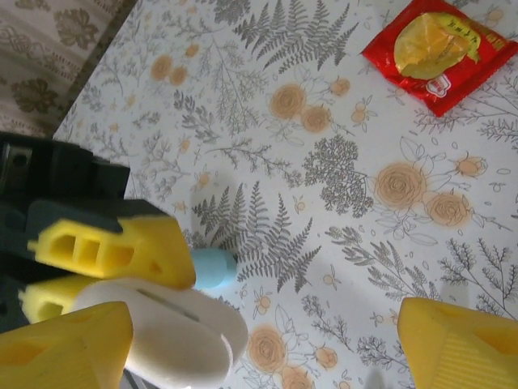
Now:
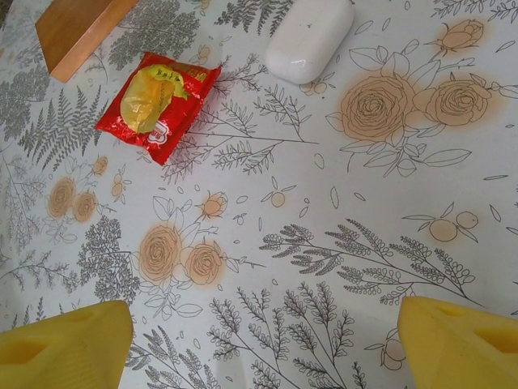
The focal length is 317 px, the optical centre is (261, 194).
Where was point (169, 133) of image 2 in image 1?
[449, 89]
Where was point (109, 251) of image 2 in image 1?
[342, 167]
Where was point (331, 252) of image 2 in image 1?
out of view
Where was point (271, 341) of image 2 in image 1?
[502, 285]
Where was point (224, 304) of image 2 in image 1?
[461, 246]
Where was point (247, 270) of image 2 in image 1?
[492, 228]
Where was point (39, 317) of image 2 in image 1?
[254, 196]
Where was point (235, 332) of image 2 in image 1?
[467, 269]
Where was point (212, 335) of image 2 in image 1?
[443, 264]
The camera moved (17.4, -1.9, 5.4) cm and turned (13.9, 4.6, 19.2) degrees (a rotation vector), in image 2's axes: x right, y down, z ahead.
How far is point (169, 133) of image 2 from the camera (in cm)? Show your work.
Match in image 1: (449, 89)
Lens distortion: small
With the camera's turn undone = (449, 89) rotated by (-13.9, -4.6, -19.2) degrees = (378, 125)
Shift in x = 378 - 169 = 209 px
Pixels from centre = 378 - 261 = 117 px
Depth = (focal length * move right - pixels from centre * move ahead) / shift = (317 * 17.4 - 117 * 5.4) / 209 = (5515.8 - 631.8) / 209 = 4884 / 209 = 23.4 cm
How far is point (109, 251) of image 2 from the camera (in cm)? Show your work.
Match in image 1: (342, 167)
Lens distortion: small
With the camera's turn undone = (342, 167) rotated by (-13.9, -4.6, -19.2) degrees = (315, 222)
Shift in x = 315 - 109 = 206 px
Pixels from centre = 315 - 261 = 54 px
Depth = (focal length * move right - pixels from centre * move ahead) / shift = (317 * 17.4 - 54 * 5.4) / 206 = (5515.8 - 291.6) / 206 = 5224.2 / 206 = 25.4 cm
